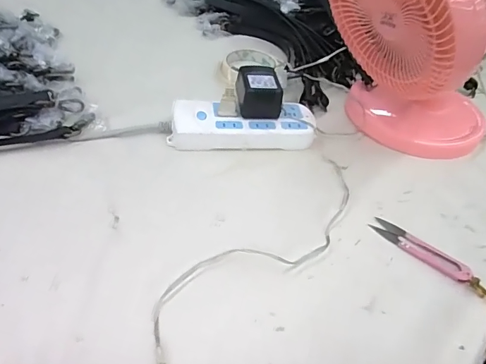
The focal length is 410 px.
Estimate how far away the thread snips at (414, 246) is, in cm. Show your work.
Edges: (370, 224), (471, 281)
Actual size ≈ 11.9 cm
Size in the image = √((471 - 370)² + (281 - 224)²) = 116 px
Depth = focal length × actual size / size in the image = 410 × 11.9 / 116 = 42.1 cm
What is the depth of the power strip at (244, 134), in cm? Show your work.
Edges: (171, 124), (315, 124)
Actual size ≈ 18.9 cm
Size in the image = 315 - 171 = 144 px
Depth = focal length × actual size / size in the image = 410 × 18.9 / 144 = 53.8 cm
